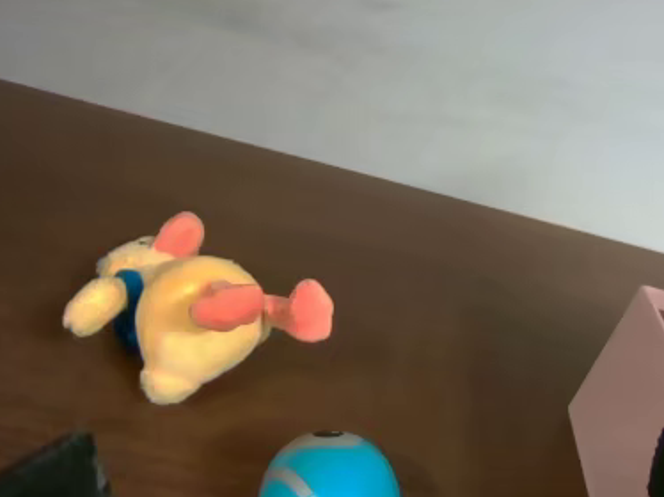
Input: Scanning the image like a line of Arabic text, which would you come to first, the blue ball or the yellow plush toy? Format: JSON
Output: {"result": "the blue ball"}
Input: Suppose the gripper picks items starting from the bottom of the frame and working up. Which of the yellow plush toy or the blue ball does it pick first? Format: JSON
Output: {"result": "the blue ball"}
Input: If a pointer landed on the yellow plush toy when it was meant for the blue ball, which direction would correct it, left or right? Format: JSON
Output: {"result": "right"}
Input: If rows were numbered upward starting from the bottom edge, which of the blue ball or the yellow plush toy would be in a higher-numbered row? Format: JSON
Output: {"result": "the yellow plush toy"}
